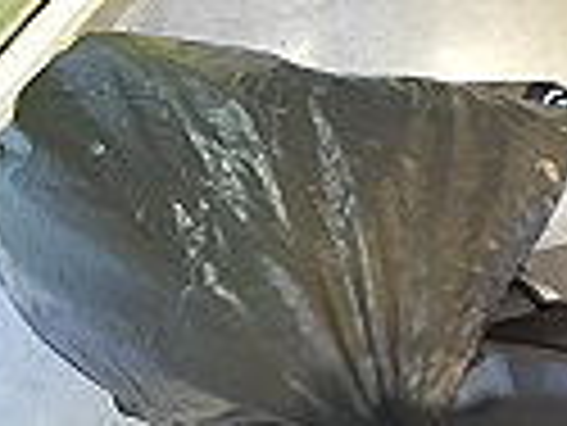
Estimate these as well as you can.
Question: how far away is pixel (328, 228) from the camera in this shot
I need it in centimeters.
Answer: 13.6

Question: Estimate the distance from the camera to pixel (179, 260). I need it in centimeters.
Answer: 14.6

Question: Depth reading at pixel (197, 138)? I need it in centimeters.
Answer: 16.3

